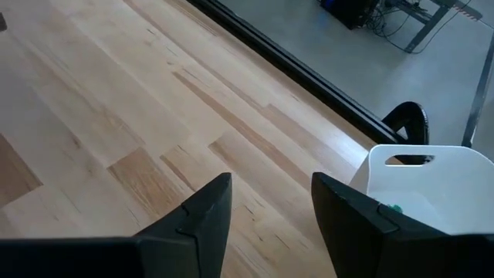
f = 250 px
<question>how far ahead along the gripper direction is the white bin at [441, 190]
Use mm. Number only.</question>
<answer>151</answer>
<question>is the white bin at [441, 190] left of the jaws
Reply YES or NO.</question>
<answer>NO</answer>
